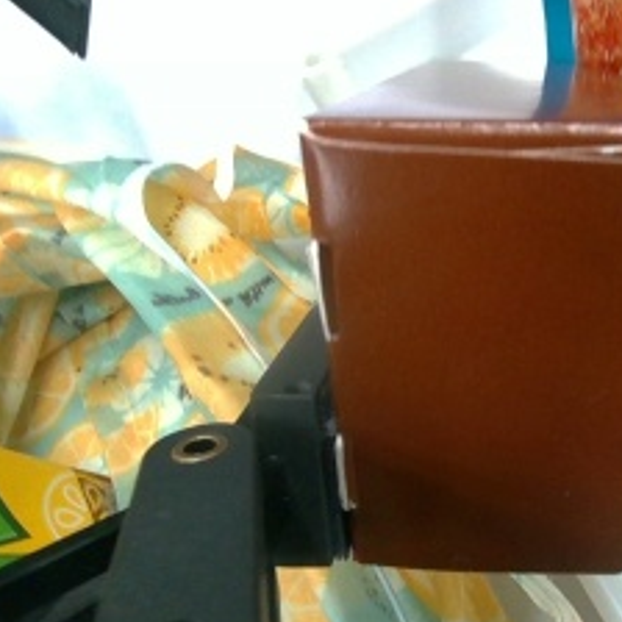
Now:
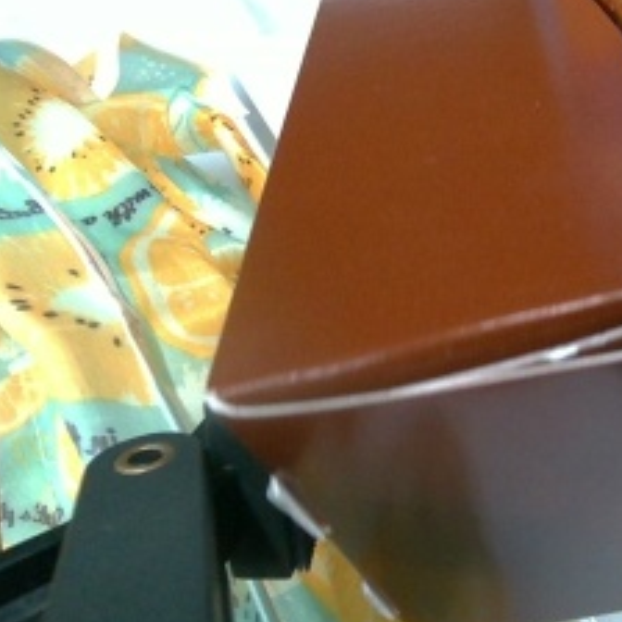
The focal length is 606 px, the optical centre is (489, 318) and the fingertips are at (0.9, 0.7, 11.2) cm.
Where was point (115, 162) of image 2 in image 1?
[243, 253]
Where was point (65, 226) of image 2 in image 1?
[218, 308]
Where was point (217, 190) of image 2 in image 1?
[300, 266]
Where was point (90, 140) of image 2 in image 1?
[222, 236]
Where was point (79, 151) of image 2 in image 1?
[215, 245]
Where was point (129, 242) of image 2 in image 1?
[263, 319]
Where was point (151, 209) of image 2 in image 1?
[274, 292]
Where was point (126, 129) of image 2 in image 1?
[229, 217]
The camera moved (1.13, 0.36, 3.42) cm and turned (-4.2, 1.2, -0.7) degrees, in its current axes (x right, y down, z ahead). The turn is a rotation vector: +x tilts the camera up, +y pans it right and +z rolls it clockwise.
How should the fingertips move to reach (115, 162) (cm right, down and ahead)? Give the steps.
Same point in image 1: (243, 253)
Lens distortion: small
Corrected for the turn = (243, 253) rotated by (4.2, -1.2, 0.7) degrees = (226, 204)
Shift in x = 226 - 115 = 111 px
Pixels from centre = 226 - 489 = -263 px
Depth = (focal length * move right - pixels from centre * move ahead) / shift = (606 * 1.13 - (-263) * 3.42) / 111 = (684.78 - (-899.46)) / 111 = 1584.24 / 111 = 14.3 cm
Right of the camera = (x - centre x) * depth / focal length = (115 - 489) * 14.3 / 606 = -8.8 cm
Down from the camera = (y - centre y) * depth / focal length = (162 - 318) * 14.3 / 606 = -3.7 cm
From the fingertips = (right, down, depth) - fingertips = (-8.8, -3.7, 14.3) - (0.9, 0.7, 11.2) = (-9.7, -4.4, 3.1) cm
Would the fingertips close on that exact spot? no
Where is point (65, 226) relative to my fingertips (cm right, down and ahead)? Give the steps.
Same point in image 1: (218, 308)
Lens distortion: small
Corrected for the turn = (218, 308) rotated by (4.2, -1.2, 0.7) degrees = (202, 260)
Shift in x = 202 - 65 = 137 px
Pixels from centre = 202 - 489 = -287 px
Depth = (focal length * move right - pixels from centre * move ahead) / shift = (606 * 1.13 - (-287) * 3.42) / 137 = (684.78 - (-981.54)) / 137 = 1666.32 / 137 = 12.2 cm
Right of the camera = (x - centre x) * depth / focal length = (65 - 489) * 12.2 / 606 = -8.5 cm
Down from the camera = (y - centre y) * depth / focal length = (226 - 318) * 12.2 / 606 = -1.9 cm
From the fingertips = (right, down, depth) - fingertips = (-8.5, -1.9, 12.2) - (0.9, 0.7, 11.2) = (-9.4, -2.6, 1.0) cm
Would the fingertips close on that exact spot? no
